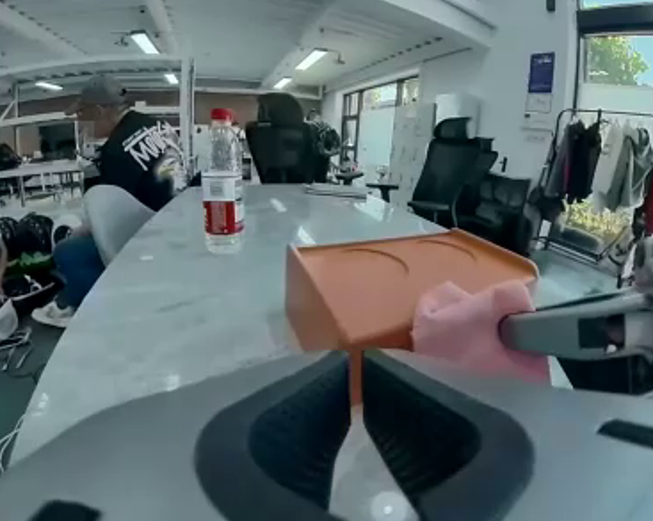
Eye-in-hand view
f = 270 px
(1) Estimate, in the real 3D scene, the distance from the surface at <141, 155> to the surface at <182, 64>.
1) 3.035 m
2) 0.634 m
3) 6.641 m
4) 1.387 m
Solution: 4)
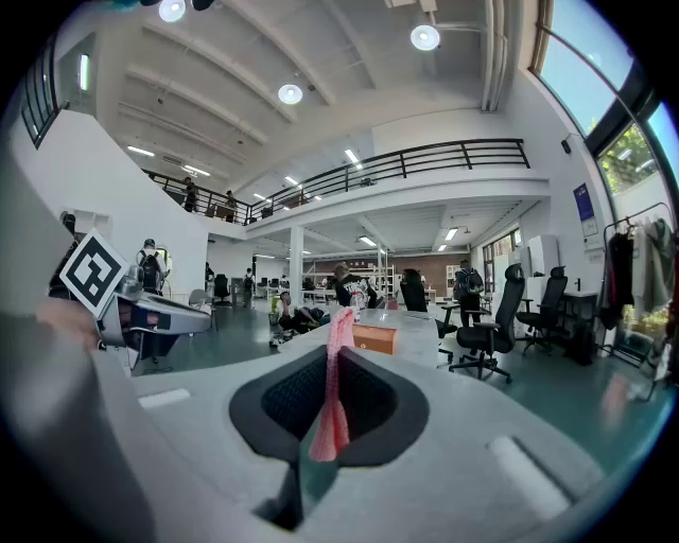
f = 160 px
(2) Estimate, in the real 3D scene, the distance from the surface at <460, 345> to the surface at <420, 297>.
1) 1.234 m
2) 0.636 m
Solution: 2)
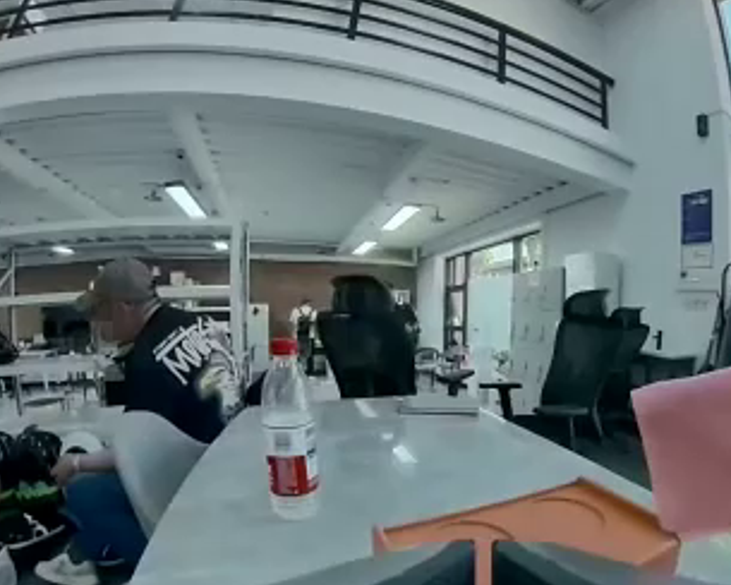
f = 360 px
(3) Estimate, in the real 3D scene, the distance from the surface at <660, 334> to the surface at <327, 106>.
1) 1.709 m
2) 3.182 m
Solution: 2)
